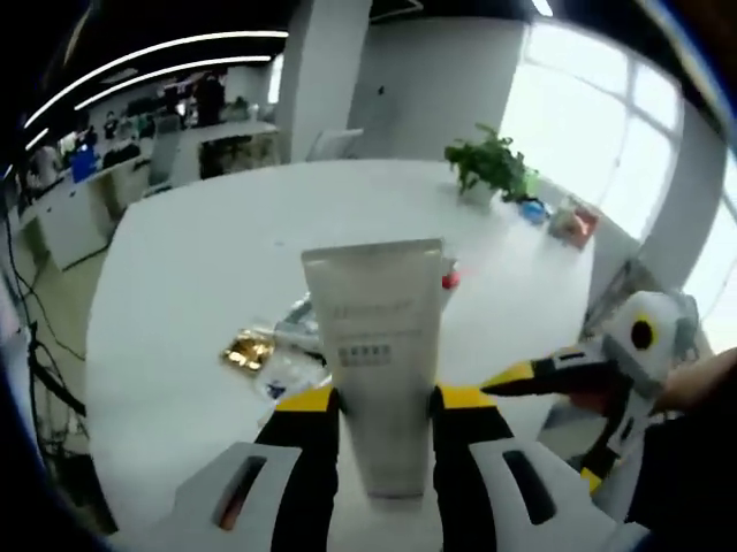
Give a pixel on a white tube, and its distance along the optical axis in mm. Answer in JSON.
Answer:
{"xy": [377, 345], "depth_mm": 97}

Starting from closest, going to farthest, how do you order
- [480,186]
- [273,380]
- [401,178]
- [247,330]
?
1. [273,380]
2. [247,330]
3. [480,186]
4. [401,178]

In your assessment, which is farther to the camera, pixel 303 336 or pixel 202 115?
pixel 202 115

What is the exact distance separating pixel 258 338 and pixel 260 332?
19 millimetres

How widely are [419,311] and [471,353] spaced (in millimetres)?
340

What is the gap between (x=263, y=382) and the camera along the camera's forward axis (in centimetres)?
27.7

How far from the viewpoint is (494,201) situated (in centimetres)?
108.4

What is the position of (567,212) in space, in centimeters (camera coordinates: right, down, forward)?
(92.4, -30.4, 88.2)

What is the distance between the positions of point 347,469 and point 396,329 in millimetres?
240

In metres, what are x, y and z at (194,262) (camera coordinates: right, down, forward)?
(-0.384, -0.027, 0.420)

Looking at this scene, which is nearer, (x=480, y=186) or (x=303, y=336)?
(x=303, y=336)

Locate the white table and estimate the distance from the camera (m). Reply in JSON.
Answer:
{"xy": [172, 345], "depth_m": 0.277}

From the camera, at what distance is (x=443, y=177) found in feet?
3.940

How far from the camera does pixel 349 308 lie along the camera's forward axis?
3.79 inches

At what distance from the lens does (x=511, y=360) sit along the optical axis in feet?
1.239

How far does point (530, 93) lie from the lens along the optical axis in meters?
1.511

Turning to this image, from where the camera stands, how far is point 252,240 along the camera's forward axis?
508 millimetres

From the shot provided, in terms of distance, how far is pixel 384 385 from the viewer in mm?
99

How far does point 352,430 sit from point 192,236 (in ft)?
1.990
